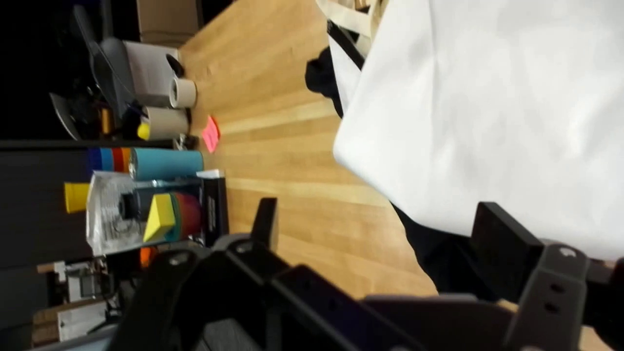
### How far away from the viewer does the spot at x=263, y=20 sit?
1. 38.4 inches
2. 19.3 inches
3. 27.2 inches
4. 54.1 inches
3.

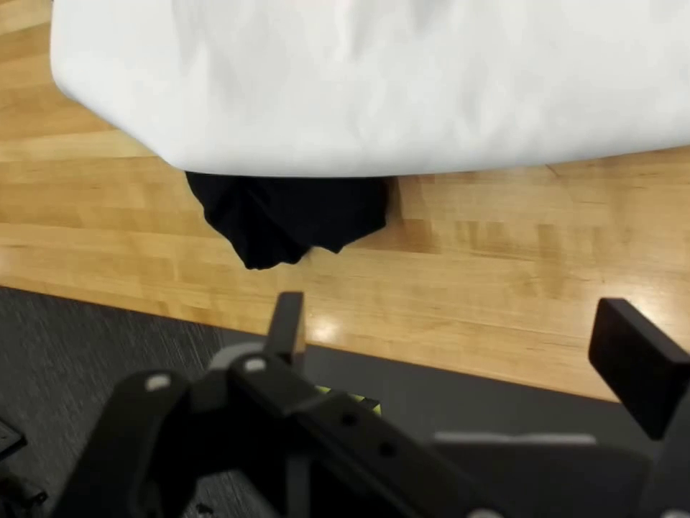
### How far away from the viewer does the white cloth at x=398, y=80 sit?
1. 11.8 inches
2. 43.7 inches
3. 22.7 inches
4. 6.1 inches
1.

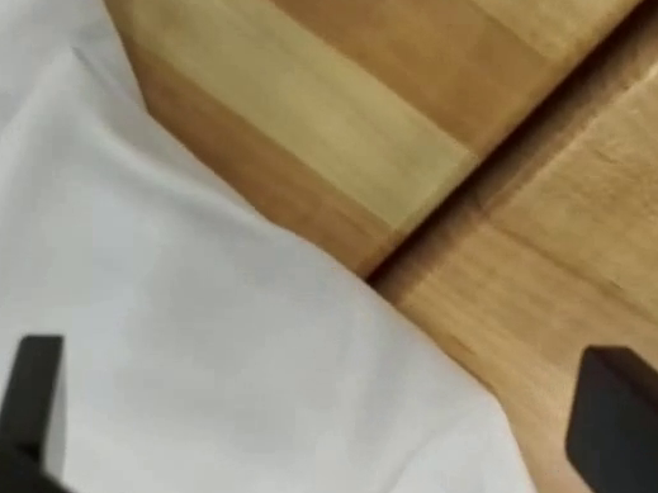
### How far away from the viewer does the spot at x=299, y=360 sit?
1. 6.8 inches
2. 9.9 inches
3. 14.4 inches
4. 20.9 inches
2.

